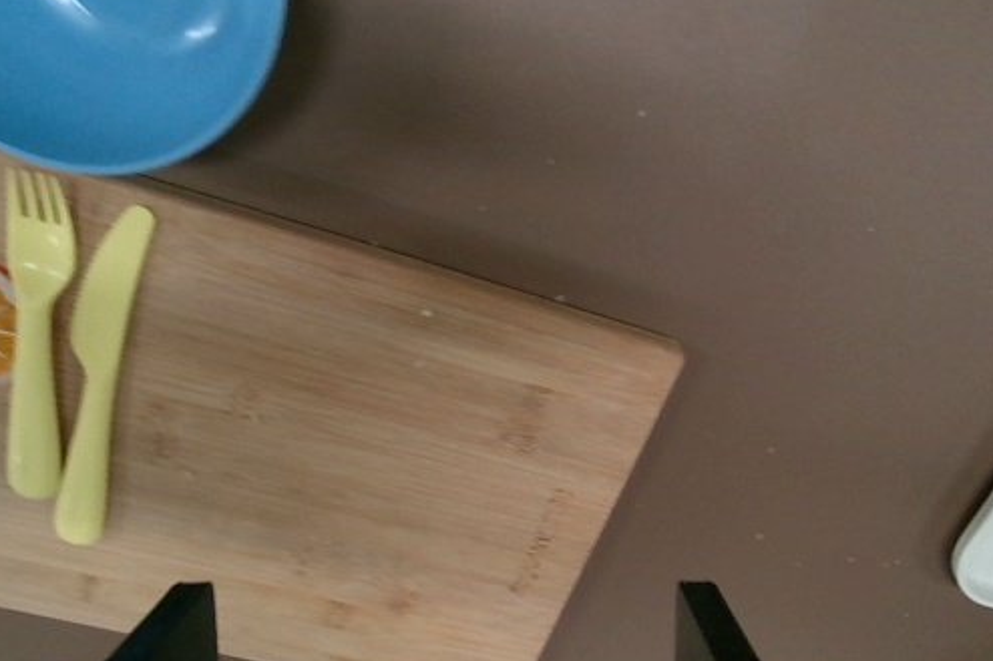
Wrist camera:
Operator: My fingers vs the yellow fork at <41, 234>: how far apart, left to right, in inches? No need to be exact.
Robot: Approximately 7 inches to the left.
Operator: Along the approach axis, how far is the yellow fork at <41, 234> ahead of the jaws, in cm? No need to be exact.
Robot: 15 centimetres.
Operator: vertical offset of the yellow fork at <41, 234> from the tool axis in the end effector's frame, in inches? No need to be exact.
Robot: It's 3 inches up.
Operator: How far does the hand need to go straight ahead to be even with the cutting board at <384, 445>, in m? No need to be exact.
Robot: I'd say 0.19 metres.
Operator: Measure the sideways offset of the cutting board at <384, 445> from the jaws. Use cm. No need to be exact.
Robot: Estimate: 4 centimetres to the left.
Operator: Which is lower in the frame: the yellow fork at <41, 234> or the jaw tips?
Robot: The jaw tips are lower in the frame.
